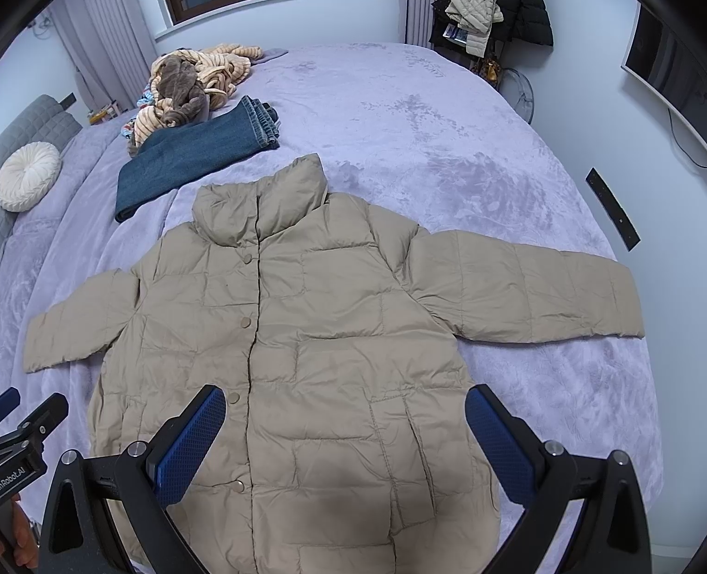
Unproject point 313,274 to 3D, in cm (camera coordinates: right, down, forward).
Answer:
(-5.3, -1.7, 37.2)

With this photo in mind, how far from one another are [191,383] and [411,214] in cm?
39.5

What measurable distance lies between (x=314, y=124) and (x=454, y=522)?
764mm

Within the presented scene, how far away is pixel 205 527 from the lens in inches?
7.79

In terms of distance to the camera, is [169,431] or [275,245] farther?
[275,245]

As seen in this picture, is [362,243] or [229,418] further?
[362,243]

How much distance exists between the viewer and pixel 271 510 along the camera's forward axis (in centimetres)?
21.8

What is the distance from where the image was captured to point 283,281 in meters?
0.377

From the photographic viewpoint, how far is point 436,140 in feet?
1.794

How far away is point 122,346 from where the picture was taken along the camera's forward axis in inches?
12.58

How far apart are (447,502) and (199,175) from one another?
712 millimetres

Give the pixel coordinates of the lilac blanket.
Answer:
[467,144]

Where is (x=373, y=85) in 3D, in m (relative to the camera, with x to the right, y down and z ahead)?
(0.066, -0.616, 0.704)

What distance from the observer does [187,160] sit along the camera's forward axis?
0.526 meters

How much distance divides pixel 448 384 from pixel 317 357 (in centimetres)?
15.1

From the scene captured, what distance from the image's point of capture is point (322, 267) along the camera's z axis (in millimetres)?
371

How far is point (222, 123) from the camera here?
57.3 centimetres

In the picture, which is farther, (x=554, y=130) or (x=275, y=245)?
(x=554, y=130)
